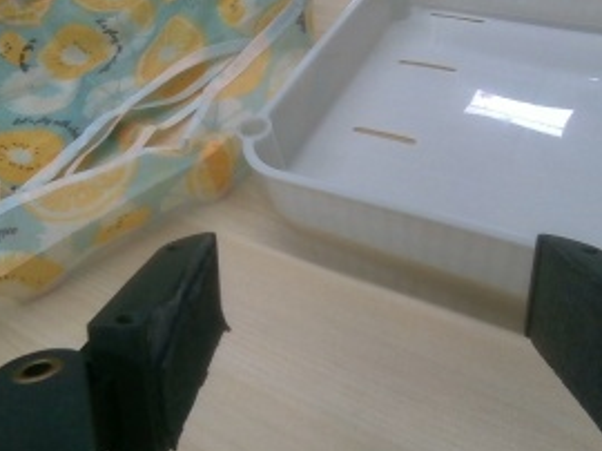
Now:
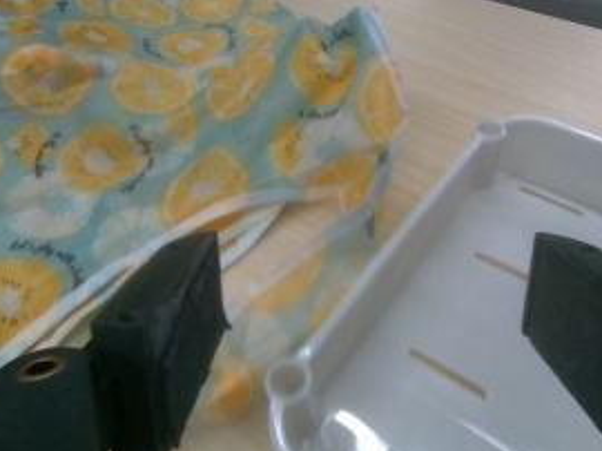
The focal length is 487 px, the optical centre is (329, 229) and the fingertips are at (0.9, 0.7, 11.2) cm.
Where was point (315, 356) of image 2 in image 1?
[273, 111]
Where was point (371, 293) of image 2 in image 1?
[312, 74]
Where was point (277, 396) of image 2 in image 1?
[247, 136]
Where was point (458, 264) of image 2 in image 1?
[387, 70]
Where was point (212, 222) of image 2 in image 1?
[180, 74]
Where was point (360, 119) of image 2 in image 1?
out of view
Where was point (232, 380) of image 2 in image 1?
[213, 146]
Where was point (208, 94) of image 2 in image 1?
out of view
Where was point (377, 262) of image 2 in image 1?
[313, 52]
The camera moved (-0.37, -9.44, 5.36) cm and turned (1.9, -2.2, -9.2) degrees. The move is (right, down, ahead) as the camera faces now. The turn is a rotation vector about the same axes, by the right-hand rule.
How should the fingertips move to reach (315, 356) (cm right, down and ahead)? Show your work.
Same point in image 1: (273, 111)
Lens distortion: small
With the camera's turn undone = (273, 111) rotated by (-1.9, 2.2, 9.2) degrees = (310, 122)
Disparity in y = 122 - 356 = -234 px
Pixels from centre = 122 - 229 = -107 px
Depth = (focal length * move down - pixels from centre * move ahead) / disparity = (487 * (-9.44) - (-107) * 5.36) / (-234) = (-4597.28 - (-573.52)) / (-234) = -4023.76 / (-234) = 17.2 cm
Right of the camera = (x - centre x) * depth / focal length = (315 - 329) * 17.2 / 487 = -0.5 cm
Down from the camera = (y - centre y) * depth / focal length = (356 - 229) * 17.2 / 487 = 4.5 cm
From the fingertips = (right, down, depth) - fingertips = (-0.5, 4.5, 17.2) - (0.9, 0.7, 11.2) = (-1.4, 3.8, 6.0) cm
Between the fingers? no
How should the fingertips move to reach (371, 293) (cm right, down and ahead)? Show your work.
Same point in image 1: (312, 74)
Lens distortion: small
With the camera's turn undone = (312, 74) rotated by (-1.9, 2.2, 9.2) degrees = (354, 92)
Disparity in y = 92 - 293 = -201 px
Pixels from centre = 92 - 229 = -137 px
Depth = (focal length * move down - pixels from centre * move ahead) / disparity = (487 * (-9.44) - (-137) * 5.36) / (-201) = (-4597.28 - (-734.32)) / (-201) = -3862.96 / (-201) = 19.2 cm
Right of the camera = (x - centre x) * depth / focal length = (371 - 329) * 19.2 / 487 = 1.7 cm
Down from the camera = (y - centre y) * depth / focal length = (293 - 229) * 19.2 / 487 = 2.5 cm
From the fingertips = (right, down, depth) - fingertips = (1.7, 2.5, 19.2) - (0.9, 0.7, 11.2) = (0.8, 1.8, 8.0) cm
Between the fingers? no
